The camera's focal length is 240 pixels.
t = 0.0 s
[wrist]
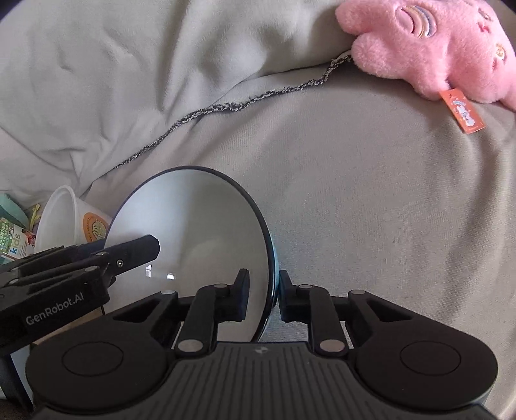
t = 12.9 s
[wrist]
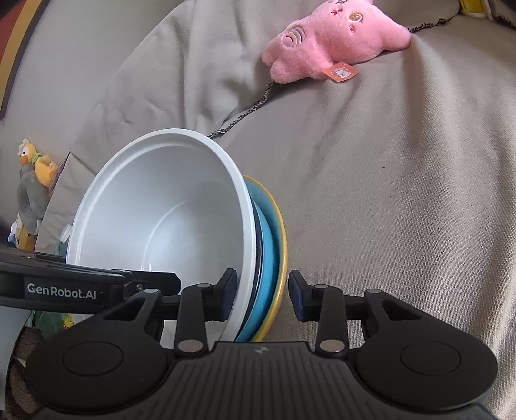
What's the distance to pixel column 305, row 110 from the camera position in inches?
It's roughly 11.9 inches from the lens.
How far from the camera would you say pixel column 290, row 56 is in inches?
About 12.6 inches from the camera.
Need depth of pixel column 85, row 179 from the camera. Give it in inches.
Approximately 23.4 inches.
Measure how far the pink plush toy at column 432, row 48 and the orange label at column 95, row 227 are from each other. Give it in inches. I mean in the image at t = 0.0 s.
Best guess: 15.2 inches.
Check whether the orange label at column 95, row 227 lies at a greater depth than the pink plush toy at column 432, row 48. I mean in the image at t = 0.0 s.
yep
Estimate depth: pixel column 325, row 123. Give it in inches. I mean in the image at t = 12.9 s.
10.1 inches, roughly.
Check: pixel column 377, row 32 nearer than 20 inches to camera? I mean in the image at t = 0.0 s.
yep
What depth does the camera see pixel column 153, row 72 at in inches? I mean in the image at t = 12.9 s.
15.8 inches from the camera.
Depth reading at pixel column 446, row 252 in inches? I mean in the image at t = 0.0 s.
Maybe 5.7 inches.
